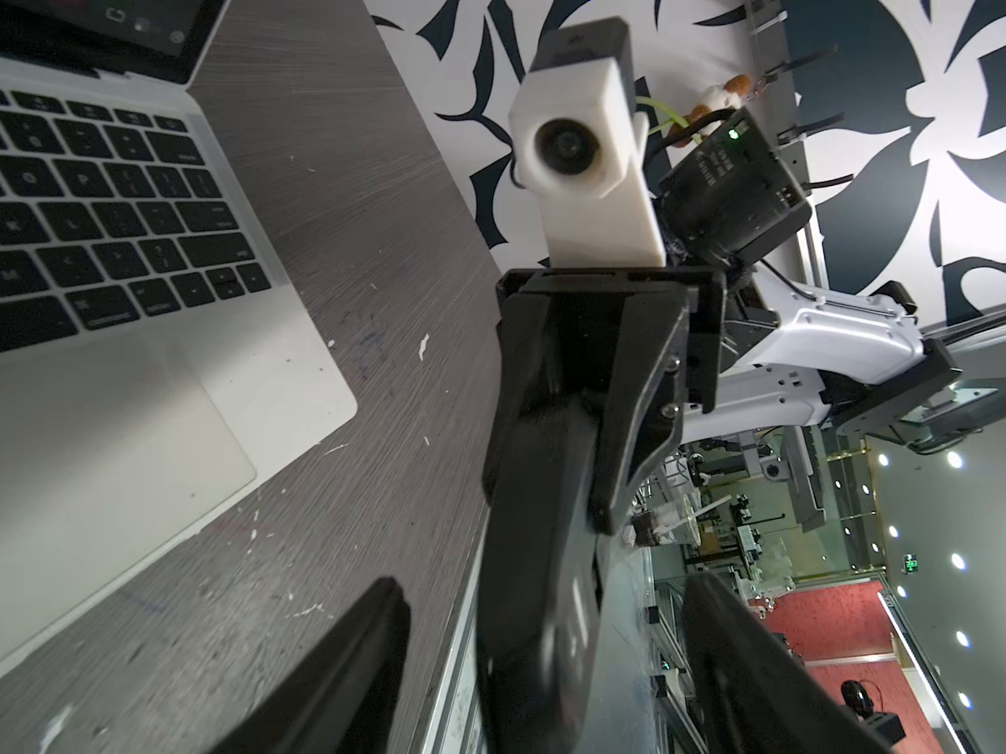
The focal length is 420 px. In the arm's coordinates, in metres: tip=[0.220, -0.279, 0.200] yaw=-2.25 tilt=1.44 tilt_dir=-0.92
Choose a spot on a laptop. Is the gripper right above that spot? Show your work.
Laptop: at (131, 372)
Where the gripper would land: (538, 600)
Offset right in the image ≈ -0.062 m
Offset up in the image ≈ 0.103 m
Image right, in the arm's axes = (cos(yaw), sin(yaw)) = (cos(-2.25), sin(-2.25)) = (-0.628, -0.778)
Image up, in the arm's axes = (-sin(yaw), cos(yaw)) = (0.778, -0.628)
Move = offset right × image right + offset up × image up = -0.062 × (-0.628, -0.778) + 0.103 × (0.778, -0.628) = (0.119, -0.016) m
New position = tip + move = (0.220, -0.279) + (0.119, -0.016) = (0.339, -0.295) m
Length of the move = √(0.119² + (-0.016)²) = 0.120 m
Lined up (within 0.02 m)? 0.120 ≥ 0.02, so no
